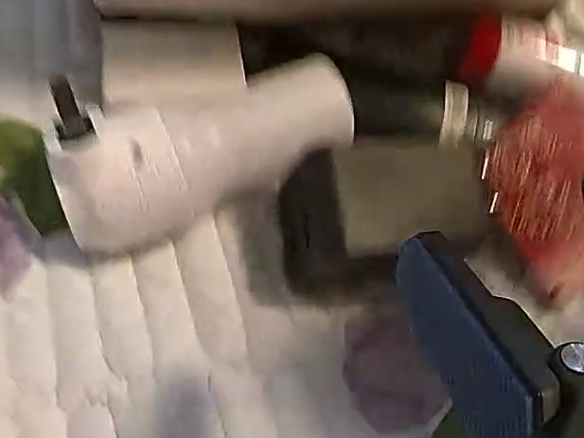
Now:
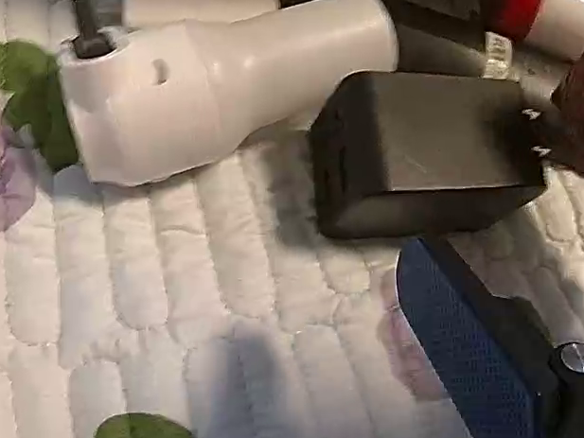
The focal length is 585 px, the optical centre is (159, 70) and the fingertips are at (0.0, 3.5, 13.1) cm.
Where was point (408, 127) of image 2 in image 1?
[362, 193]
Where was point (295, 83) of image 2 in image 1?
[261, 154]
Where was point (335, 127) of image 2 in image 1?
[299, 193]
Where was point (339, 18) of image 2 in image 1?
[300, 93]
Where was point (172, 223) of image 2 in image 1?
[154, 281]
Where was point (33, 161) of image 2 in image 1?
[26, 230]
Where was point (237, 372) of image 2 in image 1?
[215, 412]
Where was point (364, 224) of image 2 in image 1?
[326, 276]
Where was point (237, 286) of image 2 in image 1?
[213, 335]
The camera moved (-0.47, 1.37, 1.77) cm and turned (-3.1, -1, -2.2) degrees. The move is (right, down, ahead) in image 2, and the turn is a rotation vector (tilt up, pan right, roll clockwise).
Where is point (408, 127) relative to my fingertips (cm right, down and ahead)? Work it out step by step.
In image 1: (362, 193)
Lens distortion: too large to triangulate
Estimated depth ≈ 14.0 cm
Right of the camera ≈ 6.4 cm
Down from the camera ≈ 1.5 cm
From the fingertips = (right, down, depth) - fingertips = (6.4, 1.5, 14.0) - (0.0, 3.5, 13.1) = (6.4, -2.0, 0.9) cm
Would closing now pinch that exact spot? no
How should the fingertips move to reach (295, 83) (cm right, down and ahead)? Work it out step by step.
In image 1: (261, 154)
Lens distortion: small
Without the rotation = (261, 154) rotated by (3.1, 1, 2.2) degrees = (268, 126)
Disparity in y = 126 - 83 = 43 px
Pixels from centre = 126 - 70 = 56 px
Depth = (focal length × move down - pixels from centre × move ahead) / disparity = (585 × 1.37 - 56 × 1.77) / 43 = (801.45 - 99.12) / 43 = 702.33 / 43 = 16.3 cm
Right of the camera = (x - centre x) × depth / focal length = (295 - 159) × 16.3 / 585 = 3.8 cm
Down from the camera = (y - centre y) × depth / focal length = (83 - 70) × 16.3 / 585 = 0.4 cm
From the fingertips = (right, down, depth) - fingertips = (3.8, 0.4, 16.3) - (0.0, 3.5, 13.1) = (3.8, -3.1, 3.2) cm
Would closing now pinch that exact spot? no
